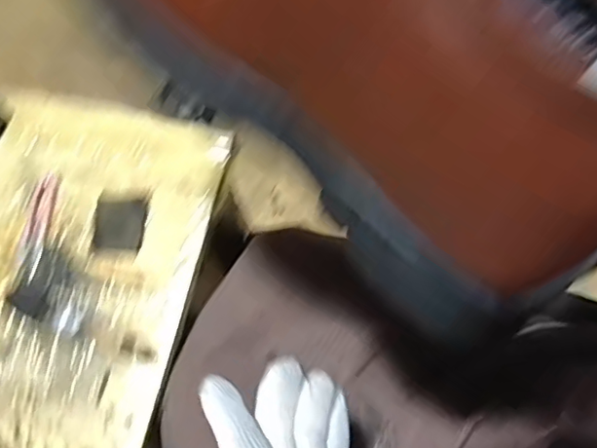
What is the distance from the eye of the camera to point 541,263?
19.1 centimetres

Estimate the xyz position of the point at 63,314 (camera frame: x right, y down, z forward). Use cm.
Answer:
(-20.3, 7.8, 48.4)

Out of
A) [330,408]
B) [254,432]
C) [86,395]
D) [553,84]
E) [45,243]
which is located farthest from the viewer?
[45,243]

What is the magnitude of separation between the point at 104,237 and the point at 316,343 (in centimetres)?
21.7

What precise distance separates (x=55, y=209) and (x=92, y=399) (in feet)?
0.604

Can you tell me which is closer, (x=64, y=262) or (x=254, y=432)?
(x=254, y=432)

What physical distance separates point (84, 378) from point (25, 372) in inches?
2.07

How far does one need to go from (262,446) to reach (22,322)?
300 mm

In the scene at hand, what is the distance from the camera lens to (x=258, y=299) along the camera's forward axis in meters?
0.510

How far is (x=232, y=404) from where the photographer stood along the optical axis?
0.312 meters

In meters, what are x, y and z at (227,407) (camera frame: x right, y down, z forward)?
(-0.039, 0.101, 0.310)

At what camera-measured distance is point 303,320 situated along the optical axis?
49.9 centimetres

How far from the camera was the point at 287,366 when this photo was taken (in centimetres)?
34.0

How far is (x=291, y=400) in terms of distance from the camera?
13.07 inches

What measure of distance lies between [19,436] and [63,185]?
230 millimetres

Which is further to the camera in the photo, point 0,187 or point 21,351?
point 0,187

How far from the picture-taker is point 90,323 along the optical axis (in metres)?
0.488

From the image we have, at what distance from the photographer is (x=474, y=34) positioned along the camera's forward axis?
0.513 ft

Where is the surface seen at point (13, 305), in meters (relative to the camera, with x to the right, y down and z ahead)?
(-0.254, 0.073, 0.498)

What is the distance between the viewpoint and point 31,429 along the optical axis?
0.468m

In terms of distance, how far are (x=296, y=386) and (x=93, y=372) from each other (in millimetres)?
230

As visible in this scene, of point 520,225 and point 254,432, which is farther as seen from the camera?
point 254,432

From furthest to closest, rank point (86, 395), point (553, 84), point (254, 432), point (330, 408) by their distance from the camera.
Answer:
point (86, 395), point (330, 408), point (254, 432), point (553, 84)
